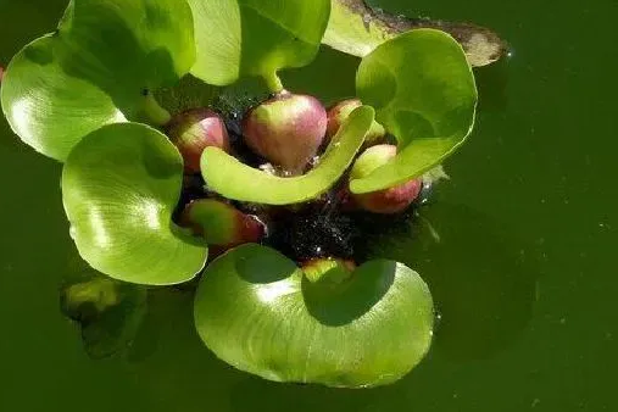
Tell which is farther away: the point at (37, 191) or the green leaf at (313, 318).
The farther one is the point at (37, 191).

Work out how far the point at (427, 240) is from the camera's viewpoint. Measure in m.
Close to 0.422 m.

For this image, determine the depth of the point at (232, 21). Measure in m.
The point at (232, 21) sits about 0.384 m away.

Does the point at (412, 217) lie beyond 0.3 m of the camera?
yes

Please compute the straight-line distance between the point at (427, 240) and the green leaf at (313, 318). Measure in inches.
It's about 2.5 in.

